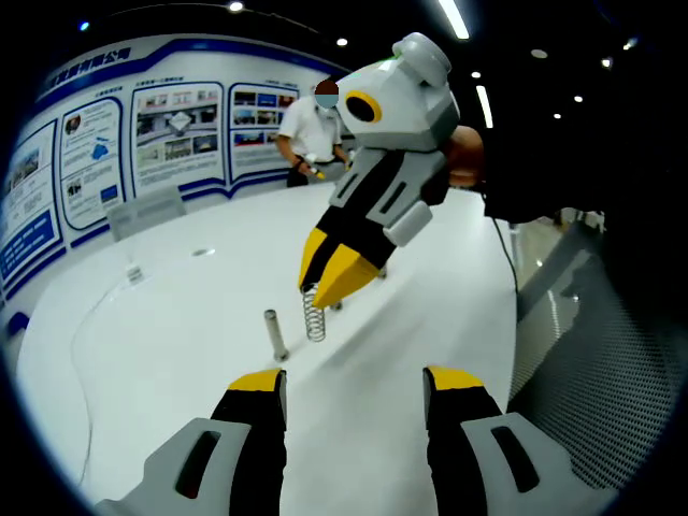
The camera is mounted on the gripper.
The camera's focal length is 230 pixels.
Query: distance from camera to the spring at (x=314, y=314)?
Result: 171 millimeters.
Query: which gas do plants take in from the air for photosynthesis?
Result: plants take in carbon dioxide.
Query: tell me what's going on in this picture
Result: a handheld gripper with yellow tips holds a small spring over a white table with a metal post standing on it, while someone in a white shirt stands by a wall of display panels in the background.
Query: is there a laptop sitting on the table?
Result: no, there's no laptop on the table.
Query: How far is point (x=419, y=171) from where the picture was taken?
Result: 132 millimeters.
